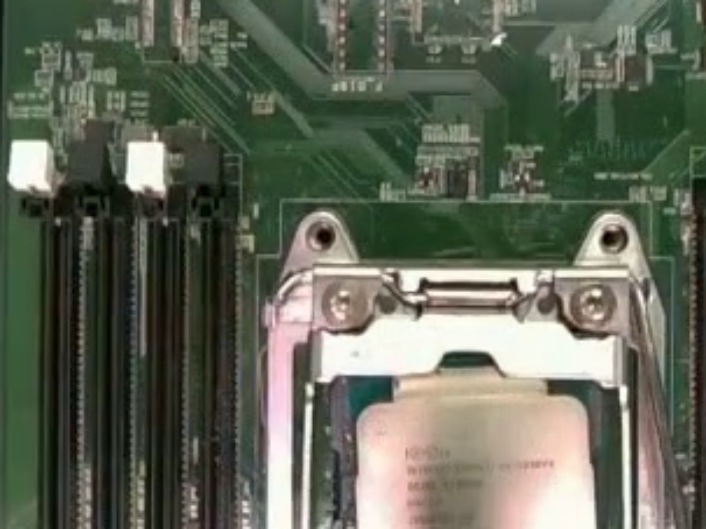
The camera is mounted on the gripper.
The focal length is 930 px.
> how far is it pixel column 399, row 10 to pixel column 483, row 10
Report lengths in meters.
About 0.016 meters
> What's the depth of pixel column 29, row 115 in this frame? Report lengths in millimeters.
About 181 millimeters
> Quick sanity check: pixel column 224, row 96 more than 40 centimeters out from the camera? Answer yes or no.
No
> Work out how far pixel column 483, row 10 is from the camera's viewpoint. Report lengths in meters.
About 0.175 meters
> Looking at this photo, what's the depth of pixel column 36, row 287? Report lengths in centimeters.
About 17.9 centimeters
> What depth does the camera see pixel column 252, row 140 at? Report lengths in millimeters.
About 179 millimeters
